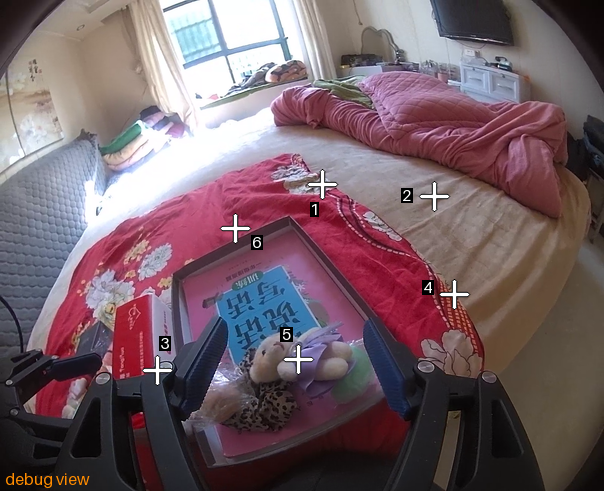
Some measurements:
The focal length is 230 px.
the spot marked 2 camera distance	39 cm
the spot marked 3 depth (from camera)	7 cm
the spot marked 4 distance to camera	24 cm
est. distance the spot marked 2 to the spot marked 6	40 cm
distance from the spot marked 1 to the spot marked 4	37 cm
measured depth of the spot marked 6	46 cm
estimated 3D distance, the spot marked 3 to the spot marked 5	13 cm
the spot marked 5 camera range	18 cm
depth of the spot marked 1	51 cm
